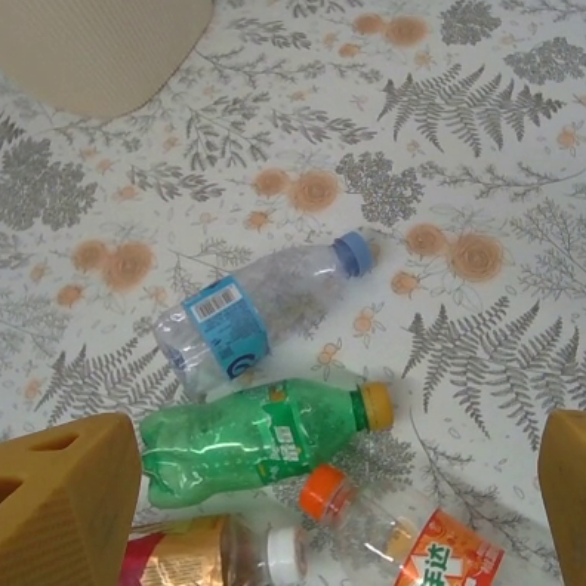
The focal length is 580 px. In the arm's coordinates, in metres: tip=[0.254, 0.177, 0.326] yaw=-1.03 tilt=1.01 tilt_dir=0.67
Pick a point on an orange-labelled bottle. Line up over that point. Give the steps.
Orange-labelled bottle: pixel (409, 543)
Going straight down, the gripper lands at: (438, 534)
Gap right in the picture ≈ -0.016 m
Gap up in the picture ≈ -0.004 m
Picture right, in the arm's axes = (cos(yaw), sin(yaw)) = (cos(-1.03), sin(-1.03)) = (0.515, -0.857)
Picture up, in the arm's axes = (-sin(yaw), cos(yaw)) = (0.857, 0.515)
Move = gap right * picture right + gap up * picture up = -0.016 * (0.515, -0.857) + (-0.004) * (0.857, 0.515) = (-0.012, 0.012) m
Target = tip + move = (0.254, 0.177) + (-0.012, 0.012) = (0.242, 0.189) m
Length of the move = sqrt((-0.012)^2 + 0.012^2) = 0.017 m
Already lined up (within 0.02 m)? 0.017 < 0.02, so yes
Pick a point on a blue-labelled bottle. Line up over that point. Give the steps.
Blue-labelled bottle: pixel (247, 311)
Going straight down, the gripper lands at: (438, 534)
Gap right in the picture ≈ -0.112 m
Gap up in the picture ≈ 0.134 m
Picture right, in the arm's axes = (cos(yaw), sin(yaw)) = (cos(-1.03), sin(-1.03)) = (0.515, -0.857)
Picture up, in the arm's axes = (-sin(yaw), cos(yaw)) = (0.857, 0.515)
Move = gap right * picture right + gap up * picture up = -0.112 * (0.515, -0.857) + 0.134 * (0.857, 0.515) = (0.057, 0.165) m
Target = tip + move = (0.254, 0.177) + (0.057, 0.165) = (0.311, 0.342) m
Length of the move = sqrt(0.057^2 + 0.165^2) = 0.175 m
Already lined up (within 0.02 m)? 0.175 >= 0.02, so no
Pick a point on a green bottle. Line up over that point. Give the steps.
Green bottle: pixel (262, 435)
Going straight down, the gripper lands at: (438, 534)
Gap right in the picture ≈ -0.101 m
Gap up in the picture ≈ 0.056 m
Picture right, in the arm's axes = (cos(yaw), sin(yaw)) = (cos(-1.03), sin(-1.03)) = (0.515, -0.857)
Picture up, in the arm's axes = (-sin(yaw), cos(yaw)) = (0.857, 0.515)
Move = gap right * picture right + gap up * picture up = -0.101 * (0.515, -0.857) + 0.056 * (0.857, 0.515) = (-0.004, 0.115) m
Target = tip + move = (0.254, 0.177) + (-0.004, 0.115) = (0.250, 0.292) m
Length of the move = sqrt((-0.004)^2 + 0.115^2) = 0.115 m
Already lined up (within 0.02 m)? 0.115 >= 0.02, so no
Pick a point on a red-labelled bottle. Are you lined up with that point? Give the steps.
Red-labelled bottle: pixel (218, 558)
Going straight down, the gripper lands at: (438, 534)
Gap right in the picture ≈ -0.124 m
Gap up in the picture ≈ -0.010 m
Picture right, in the arm's axes = (cos(yaw), sin(yaw)) = (cos(-1.03), sin(-1.03)) = (0.515, -0.857)
Picture up, in the arm's axes = (-sin(yaw), cos(yaw)) = (0.857, 0.515)
Move = gap right * picture right + gap up * picture up = -0.124 * (0.515, -0.857) + (-0.010) * (0.857, 0.515) = (-0.072, 0.101) m
Target = tip + move = (0.254, 0.177) + (-0.072, 0.101) = (0.182, 0.278) m
Length of the move = sqrt((-0.072)^2 + 0.101^2) = 0.124 m
Lined up (within 0.02 m)? 0.124 >= 0.02, so no
